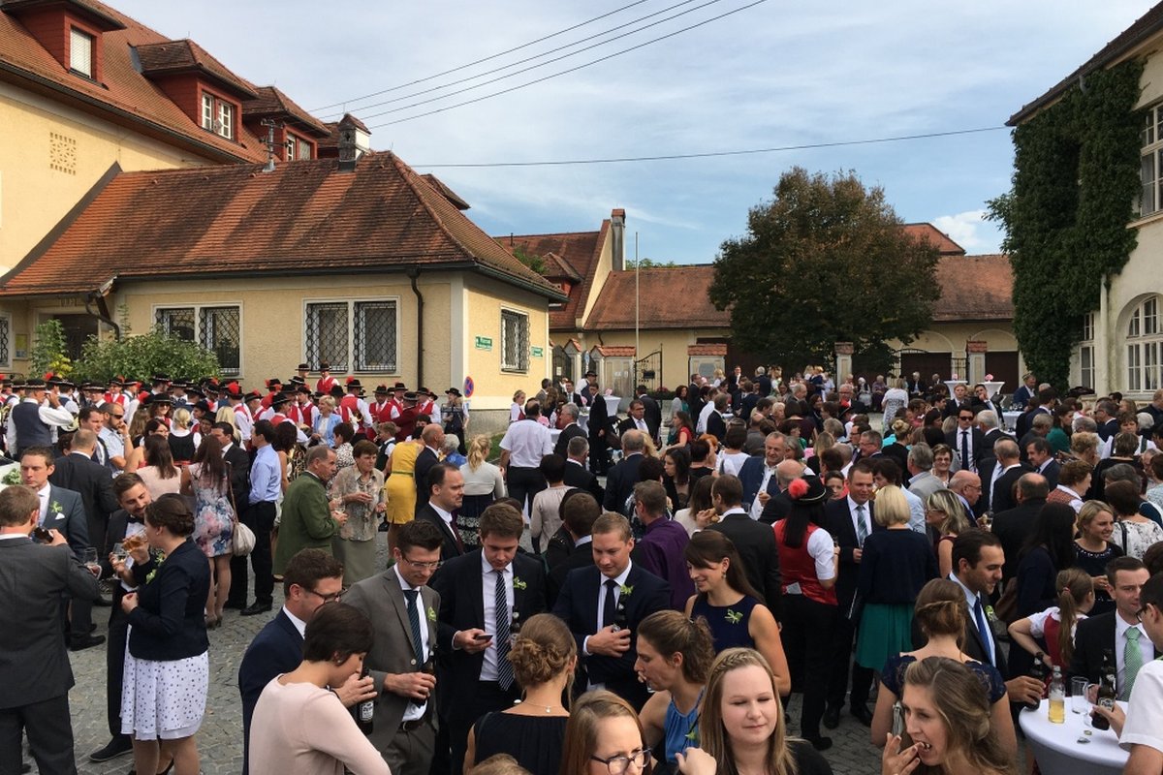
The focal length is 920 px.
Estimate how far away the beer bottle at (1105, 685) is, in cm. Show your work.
Endpoints: (1110, 650), (1097, 728)
Physical span ≈ 38.3 cm
Span in the image = √((1110 - 1097)² + (728 - 650)²) = 79 px
Depth = focal length · physical span / span in the image = 920 · 38.3 / 79 = 446.0 cm
